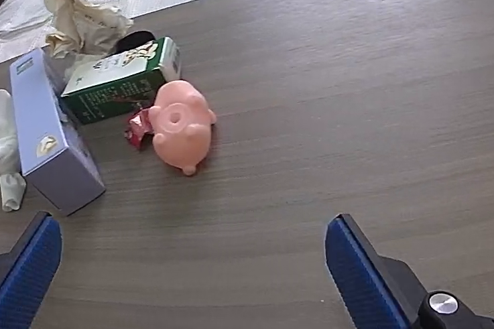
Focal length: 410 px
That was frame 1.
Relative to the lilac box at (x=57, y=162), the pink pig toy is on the right in the image.
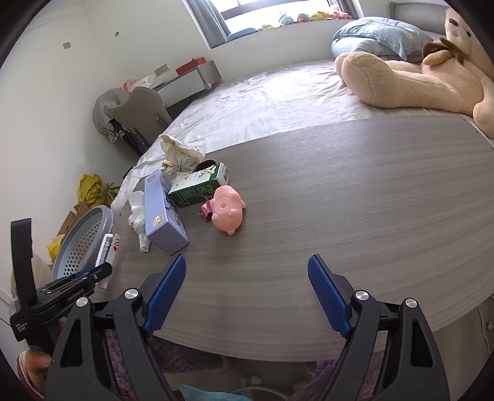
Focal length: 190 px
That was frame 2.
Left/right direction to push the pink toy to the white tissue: left.
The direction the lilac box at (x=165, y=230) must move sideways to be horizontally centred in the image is right.
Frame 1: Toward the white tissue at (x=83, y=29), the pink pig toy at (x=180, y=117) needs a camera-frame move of 8 cm left, 7 cm up and 9 cm forward.
